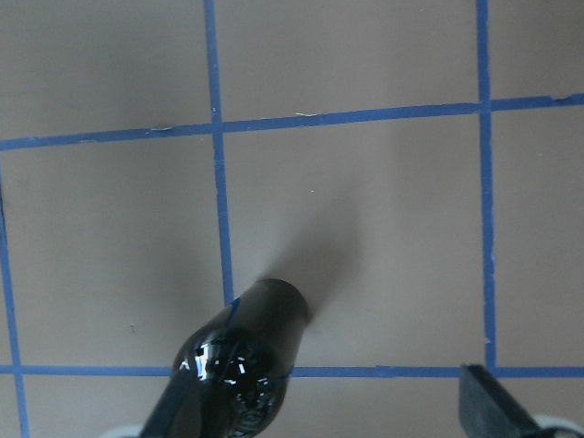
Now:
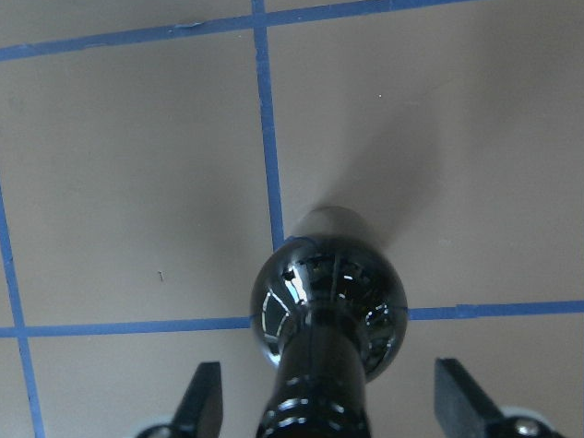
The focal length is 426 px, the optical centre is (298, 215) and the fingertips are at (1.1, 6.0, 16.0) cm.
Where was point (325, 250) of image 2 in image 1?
[228, 336]
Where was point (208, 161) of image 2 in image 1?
[173, 237]
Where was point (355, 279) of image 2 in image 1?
[246, 360]
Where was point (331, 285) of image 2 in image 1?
[224, 367]
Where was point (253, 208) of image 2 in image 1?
[209, 277]
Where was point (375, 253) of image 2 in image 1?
[272, 336]
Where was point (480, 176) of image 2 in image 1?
[394, 259]
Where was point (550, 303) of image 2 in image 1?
[454, 369]
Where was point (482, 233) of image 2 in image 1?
[396, 306]
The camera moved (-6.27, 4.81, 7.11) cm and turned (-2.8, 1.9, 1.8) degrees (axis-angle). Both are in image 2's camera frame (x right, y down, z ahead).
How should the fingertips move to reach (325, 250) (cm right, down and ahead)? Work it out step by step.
Match in image 1: (228, 336)
Lens distortion: small
Corrected for the turn = (228, 336) rotated by (2.8, -1.9, -1.8) degrees = (218, 317)
Shift in x = 218 - 325 = -107 px
Pixels from centre = 218 - 298 = -80 px
Depth = (focal length * move right - pixels from centre * move ahead) / shift = (426 * (-6.27) - (-80) * 7.11) / (-107) = (-2671.02 - (-568.8)) / (-107) = -2102.22 / (-107) = 19.6 cm
Right of the camera = (x - centre x) * depth / focal length = (325 - 298) * 19.6 / 426 = 1.2 cm
Down from the camera = (y - centre y) * depth / focal length = (250 - 215) * 19.6 / 426 = 1.6 cm
From the fingertips = (right, down, depth) - fingertips = (1.2, 1.6, 19.6) - (1.1, 6.0, 16.0) = (0.1, -4.4, 3.6) cm
Would the fingertips close on that exact spot? no
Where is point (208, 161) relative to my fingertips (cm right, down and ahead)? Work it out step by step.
Match in image 1: (173, 237)
Lens distortion: small
Corrected for the turn = (173, 237) rotated by (2.8, -1.9, -1.8) degrees = (158, 220)
Shift in y = 220 - 161 = 59 px
Pixels from centre = 220 - 215 = 5 px
Depth = (focal length * move down - pixels from centre * move ahead) / shift = (426 * 4.81 - 5 * 7.11) / 59 = (2049.06 - 35.55) / 59 = 2013.51 / 59 = 34.1 cm
Right of the camera = (x - centre x) * depth / focal length = (208 - 298) * 34.1 / 426 = -7.2 cm
Down from the camera = (y - centre y) * depth / focal length = (161 - 215) * 34.1 / 426 = -4.3 cm
From the fingertips = (right, down, depth) - fingertips = (-7.2, -4.3, 34.1) - (1.1, 6.0, 16.0) = (-8.3, -10.3, 18.1) cm
Would the fingertips close on that exact spot? no
